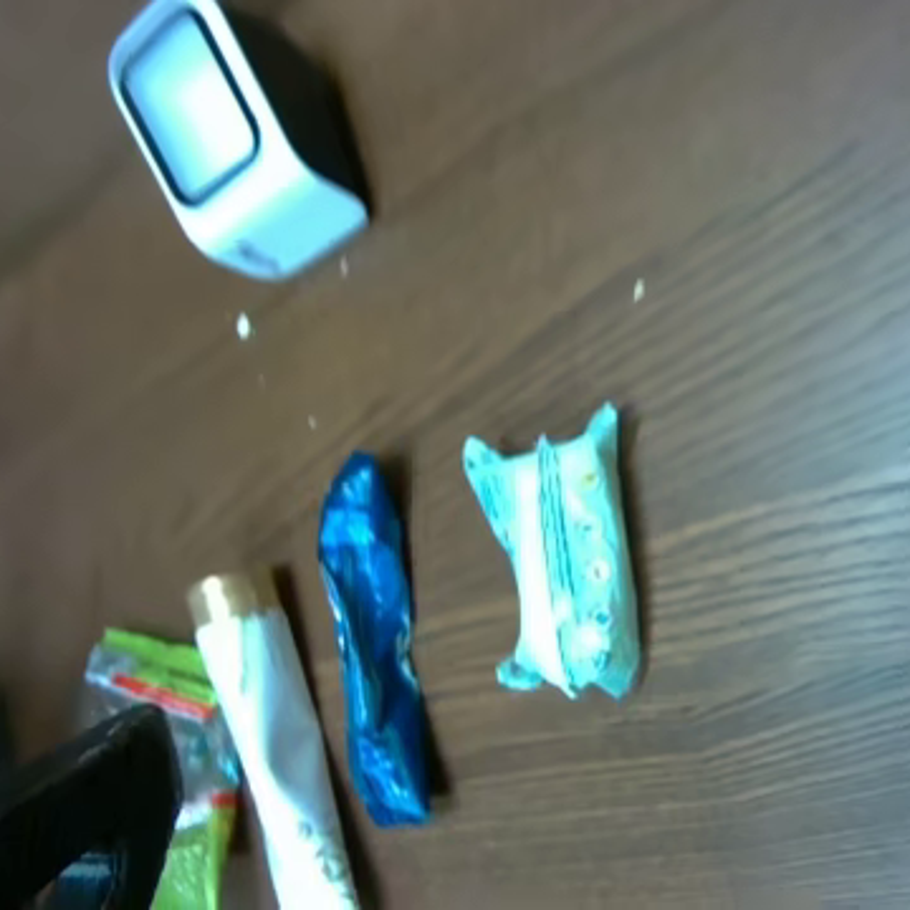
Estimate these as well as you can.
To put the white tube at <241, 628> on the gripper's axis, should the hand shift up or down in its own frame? down
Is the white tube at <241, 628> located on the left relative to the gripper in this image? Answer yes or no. yes
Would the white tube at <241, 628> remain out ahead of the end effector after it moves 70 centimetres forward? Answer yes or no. no
